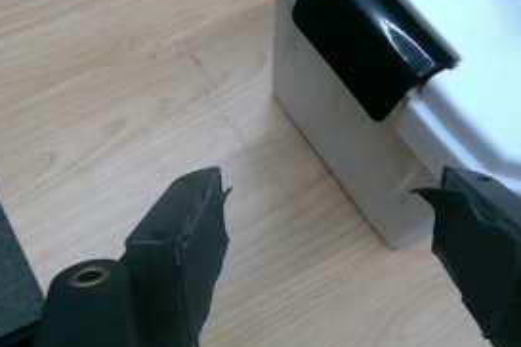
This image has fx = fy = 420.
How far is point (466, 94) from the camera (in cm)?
15.3
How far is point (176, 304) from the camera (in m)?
0.079
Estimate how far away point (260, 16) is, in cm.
34.5
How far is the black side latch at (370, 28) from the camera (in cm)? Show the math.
Actual span ~ 3.6 cm
Edge pixels: (329, 62), (400, 5)
Apparent span = sqrt((400 - 329)**2 + (62 - 5)**2) = 91 px
Distance = focal length * actual span / apparent span = 420 * 3.6 / 91 = 16.6 cm
